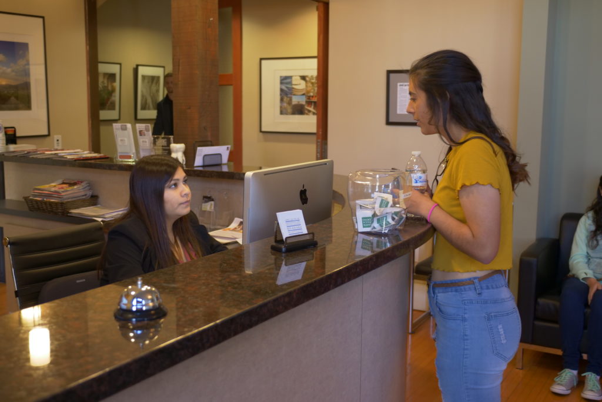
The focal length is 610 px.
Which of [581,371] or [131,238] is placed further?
[581,371]

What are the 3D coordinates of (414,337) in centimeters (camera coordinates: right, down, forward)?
(82, 99, 441)

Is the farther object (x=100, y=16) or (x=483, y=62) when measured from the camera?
(x=100, y=16)

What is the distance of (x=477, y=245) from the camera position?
1695 millimetres

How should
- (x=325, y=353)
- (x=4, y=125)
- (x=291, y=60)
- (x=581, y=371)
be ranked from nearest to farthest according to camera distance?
1. (x=325, y=353)
2. (x=581, y=371)
3. (x=4, y=125)
4. (x=291, y=60)

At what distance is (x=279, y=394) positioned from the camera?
4.83ft

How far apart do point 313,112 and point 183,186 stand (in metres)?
4.55

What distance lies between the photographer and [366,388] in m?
1.93

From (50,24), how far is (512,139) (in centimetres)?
459

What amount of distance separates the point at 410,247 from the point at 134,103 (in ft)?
21.1

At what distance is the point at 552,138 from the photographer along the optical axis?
15.2 feet

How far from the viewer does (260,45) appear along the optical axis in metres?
7.13

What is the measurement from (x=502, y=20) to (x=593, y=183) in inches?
55.0

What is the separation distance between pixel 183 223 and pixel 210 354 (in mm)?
1348

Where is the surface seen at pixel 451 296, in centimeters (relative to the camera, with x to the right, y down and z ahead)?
(45, 29, 183)

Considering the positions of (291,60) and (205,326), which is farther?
(291,60)

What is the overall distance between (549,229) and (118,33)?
5444mm

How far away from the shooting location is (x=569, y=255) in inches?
171

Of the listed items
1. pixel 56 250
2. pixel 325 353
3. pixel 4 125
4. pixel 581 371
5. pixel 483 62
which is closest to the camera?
pixel 325 353

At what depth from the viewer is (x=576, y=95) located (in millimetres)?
4523

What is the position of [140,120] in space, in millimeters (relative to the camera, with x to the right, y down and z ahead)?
(-2049, -1023, 7793)

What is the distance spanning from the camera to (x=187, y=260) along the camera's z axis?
2.47m

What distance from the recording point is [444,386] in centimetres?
188
